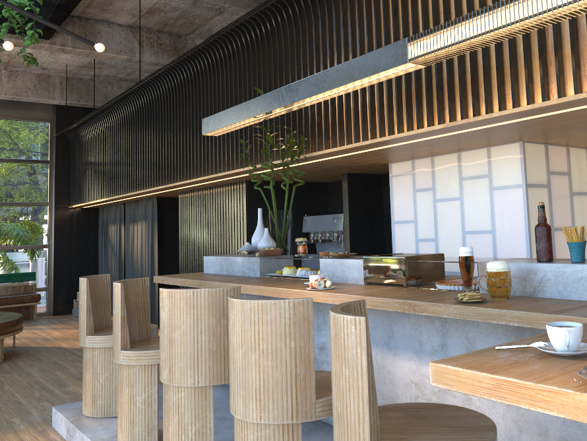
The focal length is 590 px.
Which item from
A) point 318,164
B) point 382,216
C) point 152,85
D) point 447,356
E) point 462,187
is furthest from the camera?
point 152,85

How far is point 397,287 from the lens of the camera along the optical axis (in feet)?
10.8

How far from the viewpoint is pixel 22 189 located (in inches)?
465

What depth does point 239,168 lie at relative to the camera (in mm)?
6174

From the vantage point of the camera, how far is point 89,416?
176 inches

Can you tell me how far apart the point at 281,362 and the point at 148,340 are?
1.92 metres

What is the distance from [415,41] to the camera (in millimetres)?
3169

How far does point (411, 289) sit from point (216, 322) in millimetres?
1028

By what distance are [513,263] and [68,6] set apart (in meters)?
6.14

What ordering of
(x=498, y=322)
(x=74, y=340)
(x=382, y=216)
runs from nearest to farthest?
(x=498, y=322) < (x=382, y=216) < (x=74, y=340)

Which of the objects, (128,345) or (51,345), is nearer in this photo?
(128,345)

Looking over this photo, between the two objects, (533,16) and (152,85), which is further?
(152,85)

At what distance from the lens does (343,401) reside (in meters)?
1.89

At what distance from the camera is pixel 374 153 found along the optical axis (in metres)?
4.95

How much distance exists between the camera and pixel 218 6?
7.85 meters

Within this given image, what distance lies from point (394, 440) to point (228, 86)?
5.15 metres

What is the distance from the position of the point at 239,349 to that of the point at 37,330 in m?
8.53

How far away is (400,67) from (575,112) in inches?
43.1

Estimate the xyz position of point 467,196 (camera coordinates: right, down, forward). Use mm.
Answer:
(1493, -201, 4915)

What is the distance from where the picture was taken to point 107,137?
33.1 feet

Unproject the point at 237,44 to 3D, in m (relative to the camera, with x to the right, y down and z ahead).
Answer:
(-0.60, -1.86, 6.19)

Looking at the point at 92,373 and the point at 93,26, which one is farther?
the point at 93,26

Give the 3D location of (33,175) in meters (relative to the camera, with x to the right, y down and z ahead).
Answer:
(-4.95, -0.90, 11.92)
